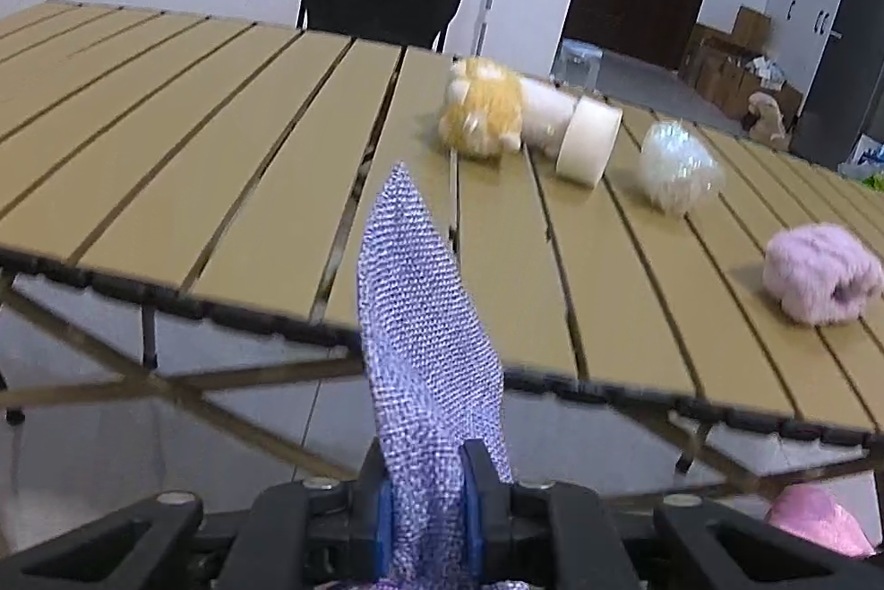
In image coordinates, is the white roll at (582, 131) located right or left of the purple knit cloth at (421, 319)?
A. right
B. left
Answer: A
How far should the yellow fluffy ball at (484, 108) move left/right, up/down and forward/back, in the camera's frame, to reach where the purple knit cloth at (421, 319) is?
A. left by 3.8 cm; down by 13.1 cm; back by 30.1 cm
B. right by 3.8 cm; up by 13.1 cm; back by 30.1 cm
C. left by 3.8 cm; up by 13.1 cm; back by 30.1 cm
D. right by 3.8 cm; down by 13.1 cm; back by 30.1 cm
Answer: A
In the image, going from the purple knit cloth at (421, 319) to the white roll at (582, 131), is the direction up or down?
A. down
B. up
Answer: B
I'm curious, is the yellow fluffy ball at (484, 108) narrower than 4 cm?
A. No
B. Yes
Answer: A
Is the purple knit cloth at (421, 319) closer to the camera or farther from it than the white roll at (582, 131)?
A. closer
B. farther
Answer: A
